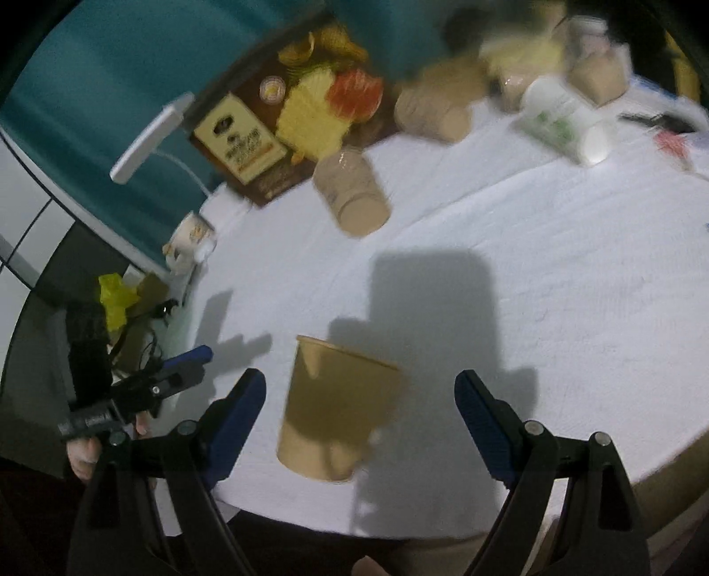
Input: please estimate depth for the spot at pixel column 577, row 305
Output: 13.6 centimeters.
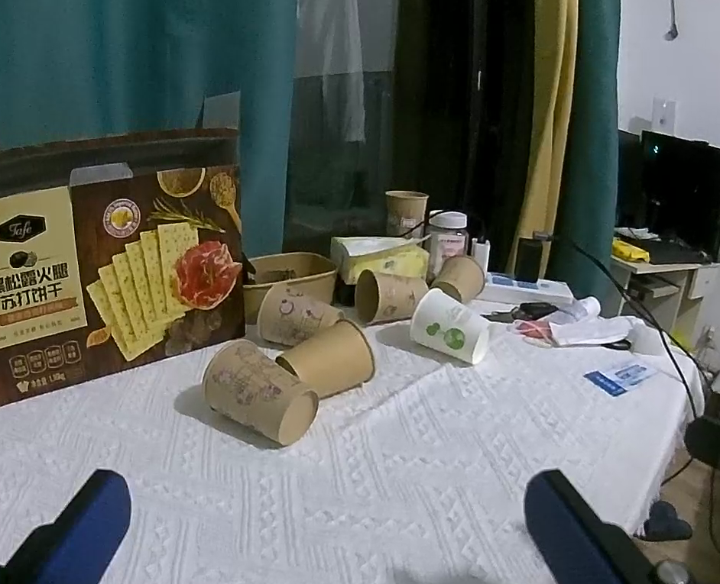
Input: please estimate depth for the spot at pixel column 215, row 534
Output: 28.2 centimeters.
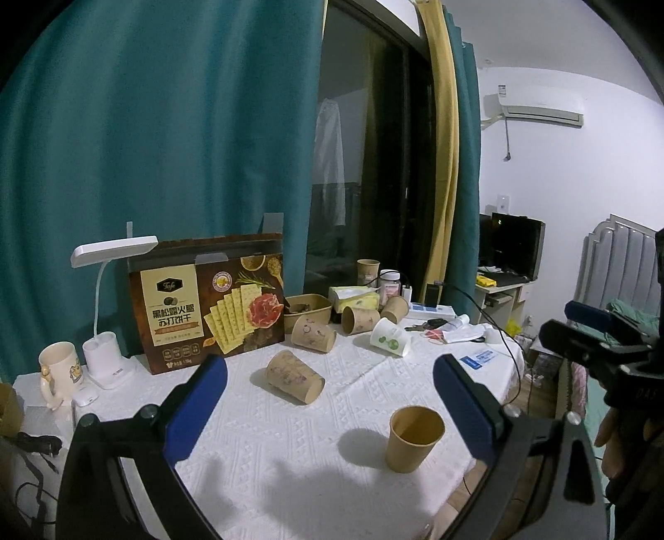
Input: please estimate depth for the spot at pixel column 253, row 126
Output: 51.4 centimeters.
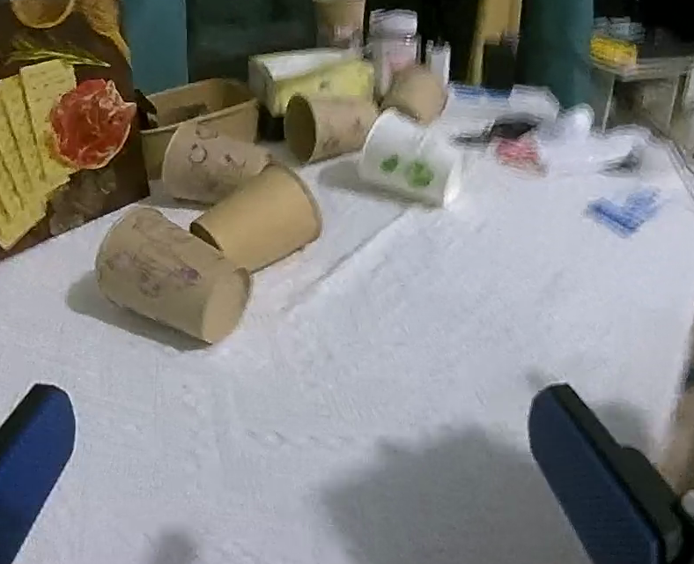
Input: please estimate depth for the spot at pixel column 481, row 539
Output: 24.2 centimeters.
